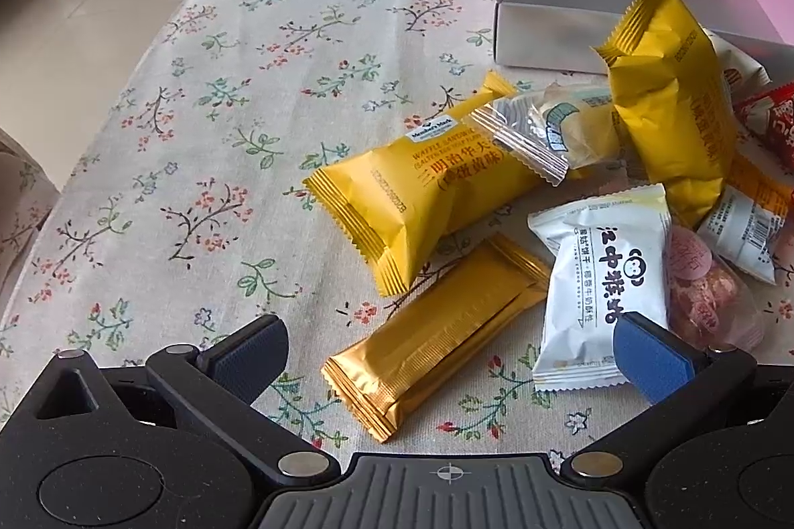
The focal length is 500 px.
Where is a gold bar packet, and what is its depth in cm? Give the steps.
Pixel: (438, 332)
Edge pixels: (413, 300), (468, 361)
Size in the image = √((468 − 413)² + (361 − 300)²) = 82 px
Physical size ≈ 3.4 cm
Distance from the camera = focal length × physical size ÷ size in the image = 500 × 3.4 ÷ 82 = 20.7 cm
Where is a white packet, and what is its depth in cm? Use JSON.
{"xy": [606, 272], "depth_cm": 19.0}
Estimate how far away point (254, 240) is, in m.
0.236
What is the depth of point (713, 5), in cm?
36.8
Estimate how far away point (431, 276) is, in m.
0.223
